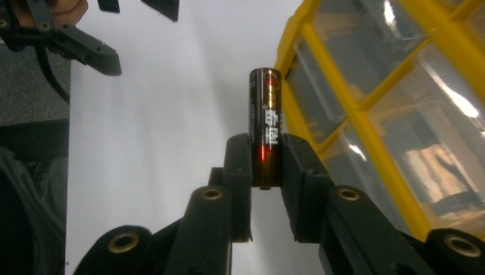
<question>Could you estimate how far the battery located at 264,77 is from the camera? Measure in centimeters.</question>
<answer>11.4</answer>
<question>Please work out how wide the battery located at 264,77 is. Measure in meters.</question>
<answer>0.014</answer>
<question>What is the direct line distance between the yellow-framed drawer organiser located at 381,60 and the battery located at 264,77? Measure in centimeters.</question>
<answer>13.8</answer>
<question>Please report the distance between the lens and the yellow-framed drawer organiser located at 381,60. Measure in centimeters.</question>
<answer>20.1</answer>
